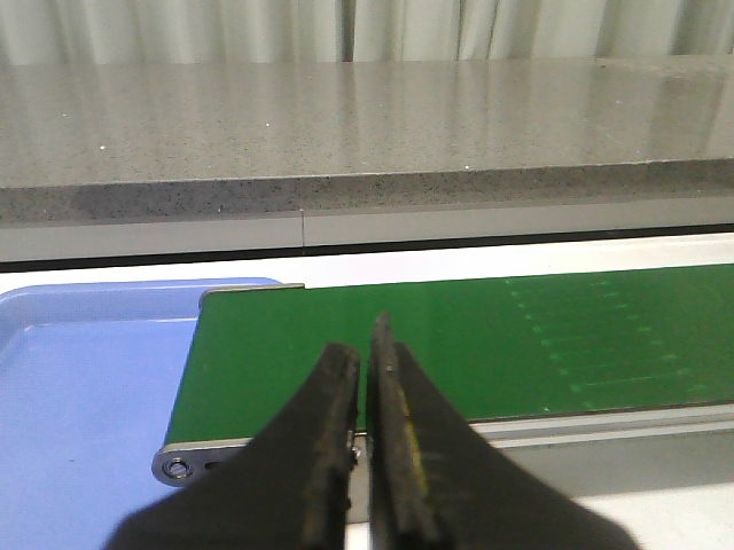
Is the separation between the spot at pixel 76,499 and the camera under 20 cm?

no

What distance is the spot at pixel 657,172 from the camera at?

61.5 cm

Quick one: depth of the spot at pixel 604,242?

64.6 cm

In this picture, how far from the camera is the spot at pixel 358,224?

61.4 cm

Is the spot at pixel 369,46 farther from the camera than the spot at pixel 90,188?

yes

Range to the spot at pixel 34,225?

57.5 cm

